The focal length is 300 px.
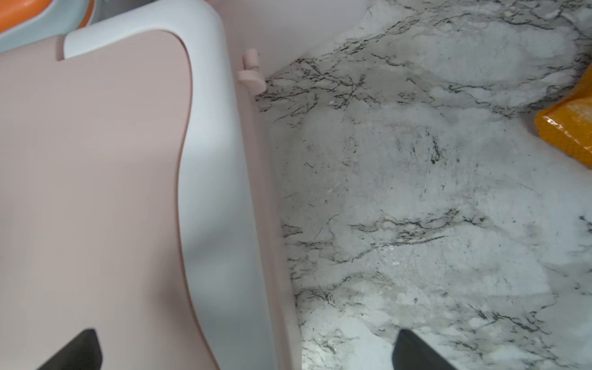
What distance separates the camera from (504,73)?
0.925 ft

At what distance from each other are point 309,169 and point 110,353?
199mm

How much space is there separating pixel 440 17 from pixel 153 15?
259 mm

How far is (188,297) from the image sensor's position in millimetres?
113

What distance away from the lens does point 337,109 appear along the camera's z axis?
0.282m

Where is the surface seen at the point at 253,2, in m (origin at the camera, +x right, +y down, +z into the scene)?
(-0.027, -0.103, 0.179)

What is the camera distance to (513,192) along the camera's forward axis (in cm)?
26.8

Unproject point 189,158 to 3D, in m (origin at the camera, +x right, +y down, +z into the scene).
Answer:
(-0.044, -0.010, 0.118)

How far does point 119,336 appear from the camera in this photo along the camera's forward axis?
11.3 cm

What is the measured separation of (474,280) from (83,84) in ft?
0.950

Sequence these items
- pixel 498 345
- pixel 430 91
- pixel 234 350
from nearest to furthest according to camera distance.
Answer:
pixel 234 350, pixel 498 345, pixel 430 91

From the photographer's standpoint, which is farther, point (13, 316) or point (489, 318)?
point (489, 318)

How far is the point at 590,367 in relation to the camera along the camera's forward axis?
9.88 inches

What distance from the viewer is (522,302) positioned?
0.843 feet

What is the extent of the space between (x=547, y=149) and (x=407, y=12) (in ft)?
0.505

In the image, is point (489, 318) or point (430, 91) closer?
point (489, 318)

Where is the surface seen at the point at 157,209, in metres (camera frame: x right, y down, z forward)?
(-0.057, 0.009, 0.117)

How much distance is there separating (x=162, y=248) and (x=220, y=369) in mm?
48

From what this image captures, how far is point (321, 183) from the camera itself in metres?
0.273

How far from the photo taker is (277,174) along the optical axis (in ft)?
0.904

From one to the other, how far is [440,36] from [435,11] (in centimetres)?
2.3

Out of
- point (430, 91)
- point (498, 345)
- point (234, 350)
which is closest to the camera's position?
point (234, 350)

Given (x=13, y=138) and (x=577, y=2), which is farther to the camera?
(x=577, y=2)
